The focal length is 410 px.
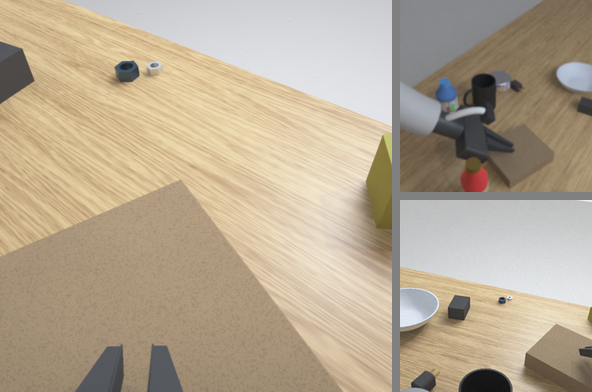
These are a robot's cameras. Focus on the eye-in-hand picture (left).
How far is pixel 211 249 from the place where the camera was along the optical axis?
0.657 feet

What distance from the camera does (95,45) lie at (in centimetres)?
42.1

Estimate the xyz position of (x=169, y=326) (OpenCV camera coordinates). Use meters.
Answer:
(-0.011, 0.056, 0.174)

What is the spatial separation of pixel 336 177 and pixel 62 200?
0.183m

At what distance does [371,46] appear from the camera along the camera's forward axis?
63.58 inches

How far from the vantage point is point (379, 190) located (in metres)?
0.246

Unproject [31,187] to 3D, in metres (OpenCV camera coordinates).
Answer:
(-0.117, -0.006, 0.285)

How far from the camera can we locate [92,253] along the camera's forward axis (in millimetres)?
201

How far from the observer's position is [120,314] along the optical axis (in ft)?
0.587

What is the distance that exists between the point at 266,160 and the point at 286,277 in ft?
0.306

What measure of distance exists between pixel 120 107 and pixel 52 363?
0.229 m

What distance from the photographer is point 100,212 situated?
0.267 meters

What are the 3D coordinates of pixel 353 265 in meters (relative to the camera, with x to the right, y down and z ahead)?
(0.087, 0.038, 0.233)

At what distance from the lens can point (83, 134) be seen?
323mm

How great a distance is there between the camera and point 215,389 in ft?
0.515
